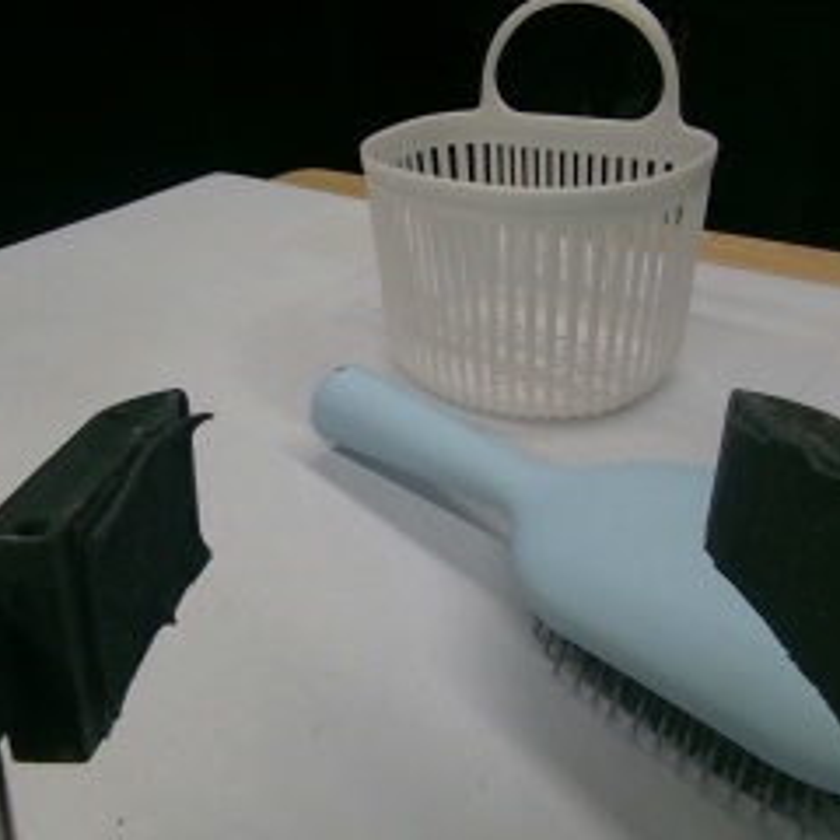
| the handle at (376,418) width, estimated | 2 centimetres. |
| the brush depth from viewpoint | 16 centimetres. |
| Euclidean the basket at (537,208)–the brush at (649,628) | 13 centimetres. |
